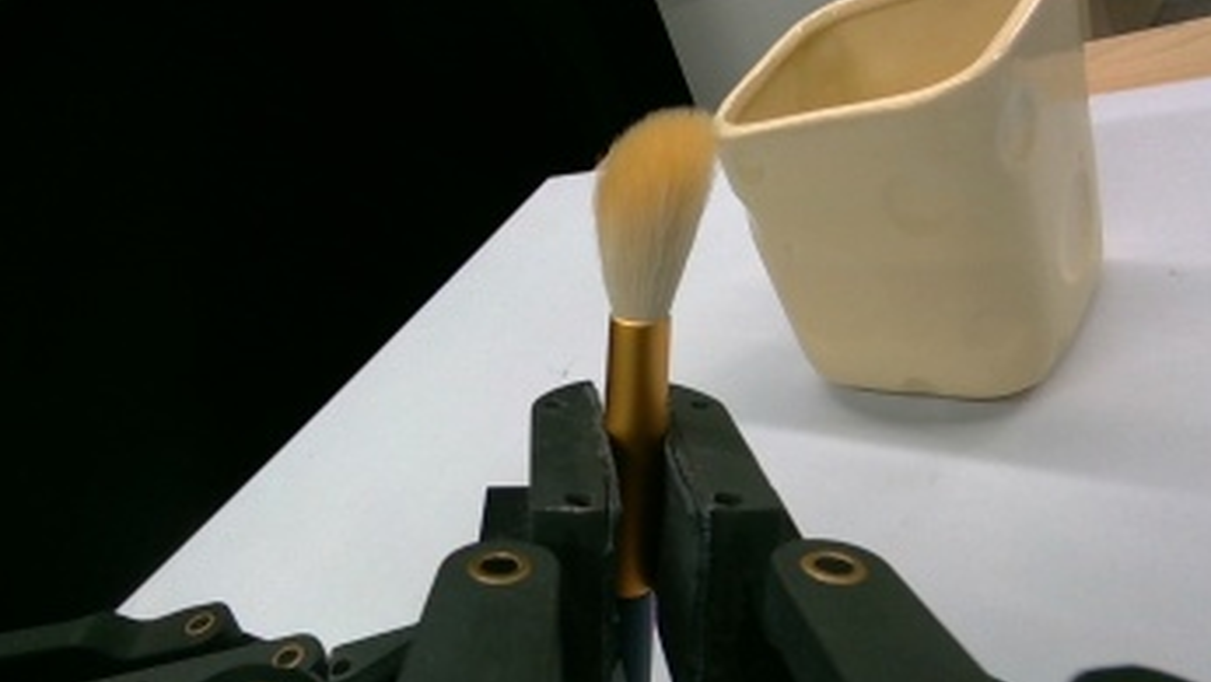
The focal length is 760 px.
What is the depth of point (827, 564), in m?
0.072
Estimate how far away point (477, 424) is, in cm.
38.6
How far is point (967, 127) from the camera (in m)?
0.177
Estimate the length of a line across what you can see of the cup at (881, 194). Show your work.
Actual size ≈ 9.6 cm
Edge pixels: (743, 206), (1092, 178)
Size in pixels = √((1092 − 743)² + (206 − 178)²) = 350 px
